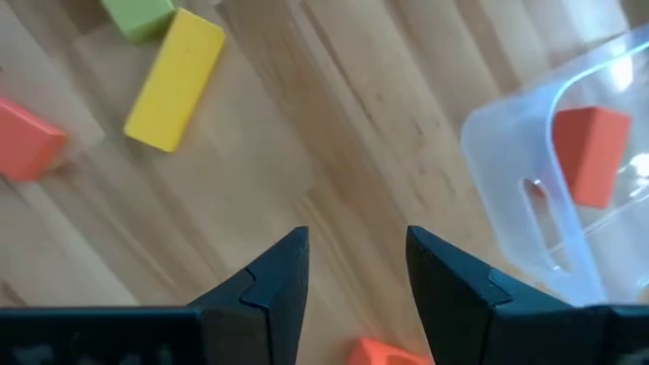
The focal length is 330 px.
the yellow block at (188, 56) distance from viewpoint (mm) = 174
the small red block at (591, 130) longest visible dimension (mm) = 59
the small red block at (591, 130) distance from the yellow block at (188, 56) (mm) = 243
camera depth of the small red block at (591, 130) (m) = 0.20
